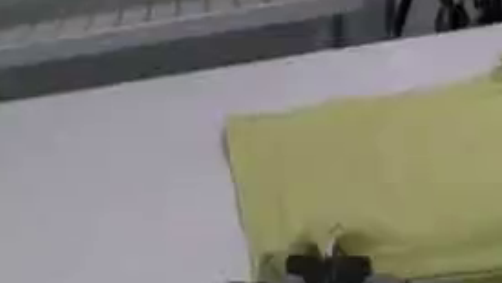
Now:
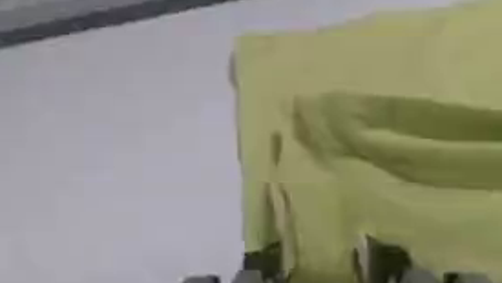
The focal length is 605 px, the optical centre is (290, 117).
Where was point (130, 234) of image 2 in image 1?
[140, 267]
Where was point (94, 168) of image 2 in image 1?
[109, 214]
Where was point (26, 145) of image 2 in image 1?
[52, 191]
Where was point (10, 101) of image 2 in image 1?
[33, 150]
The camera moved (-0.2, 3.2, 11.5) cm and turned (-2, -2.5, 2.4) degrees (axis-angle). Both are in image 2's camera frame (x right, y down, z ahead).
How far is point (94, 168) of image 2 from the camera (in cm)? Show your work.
Match in image 1: (109, 214)
Lens distortion: small
Corrected for the turn = (109, 214) rotated by (2, 2.5, -2.4) degrees = (142, 198)
Shift in x = 142 - 94 = 48 px
Pixels from centre = 142 - 290 = -148 px
Depth = (focal length · move right - pixels from centre · move ahead) / shift = (605 · (-0.2) - (-148) · 11.5) / 48 = (-121 - (-1702)) / 48 = 1581 / 48 = 32.9 cm
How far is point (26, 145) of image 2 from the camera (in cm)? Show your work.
Match in image 1: (52, 191)
Lens distortion: small
Corrected for the turn = (52, 191) rotated by (2, 2.5, -2.4) degrees = (86, 178)
Shift in x = 86 - 26 = 60 px
Pixels from centre = 86 - 290 = -204 px
Depth = (focal length · move right - pixels from centre · move ahead) / shift = (605 · (-0.2) - (-204) · 11.5) / 60 = (-121 - (-2346)) / 60 = 2225 / 60 = 37.1 cm
